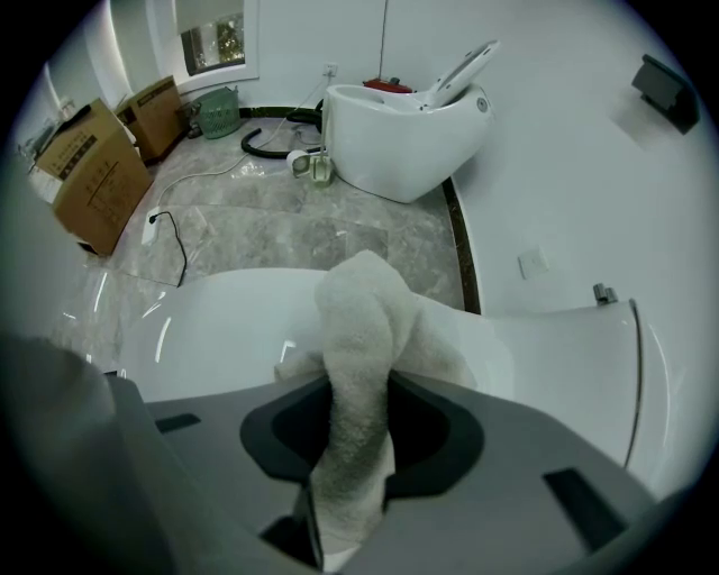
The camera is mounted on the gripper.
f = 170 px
- I need to know which is nearer the camera, pixel <404, 240> or the bunched off-white terry cloth at pixel <360, 327>. Answer in a sentence.
- For pixel <404, 240> versus the bunched off-white terry cloth at pixel <360, 327>, closer to the camera is the bunched off-white terry cloth at pixel <360, 327>.
- I need to know which is nearer the camera, pixel <272, 200> or pixel <375, 368>. Answer in a sentence.
- For pixel <272, 200> versus pixel <375, 368>, closer to the camera is pixel <375, 368>.
- I need to know which is nearer the camera, pixel <307, 189> or pixel <462, 340>. Answer in a sentence.
- For pixel <307, 189> versus pixel <462, 340>, closer to the camera is pixel <462, 340>.
- Can you estimate how far pixel <448, 304> is from the bunched off-white terry cloth at pixel <360, 327>? Answer in a sentence.
- A straight line from the bunched off-white terry cloth at pixel <360, 327> to pixel <448, 304> would be 28.6 inches long.
- distance from camera to pixel <448, 304>? Tell me briefly.
- Measured from the camera, pixel <448, 304> is 28.1 inches away.
- What distance separates pixel <404, 228> from the camera? Tell me briefly.
- The camera depth at pixel <404, 228> is 30.4 inches.
